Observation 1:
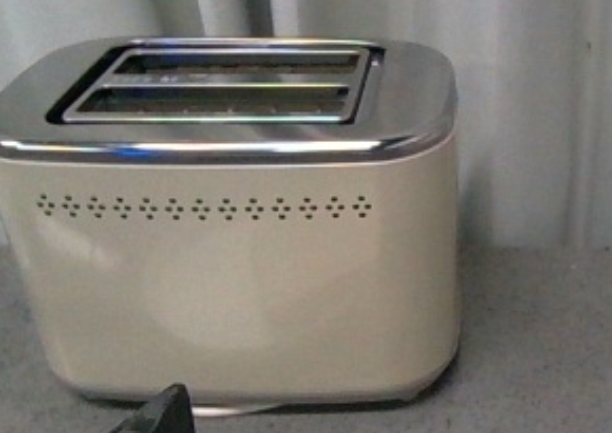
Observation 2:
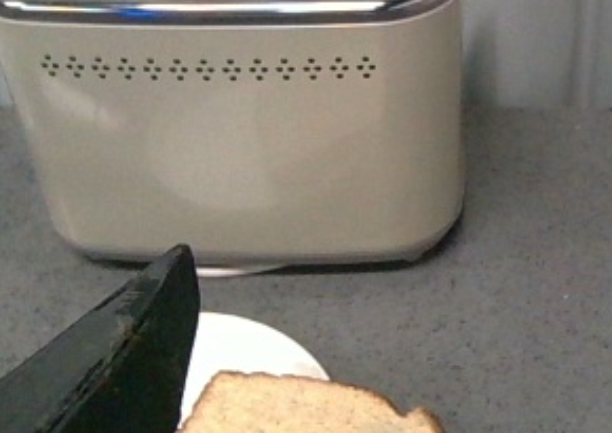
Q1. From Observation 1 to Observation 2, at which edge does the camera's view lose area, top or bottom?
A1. Top.

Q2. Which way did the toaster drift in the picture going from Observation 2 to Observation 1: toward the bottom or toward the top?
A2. Toward the bottom.

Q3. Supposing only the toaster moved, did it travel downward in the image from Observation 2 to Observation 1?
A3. Yes.

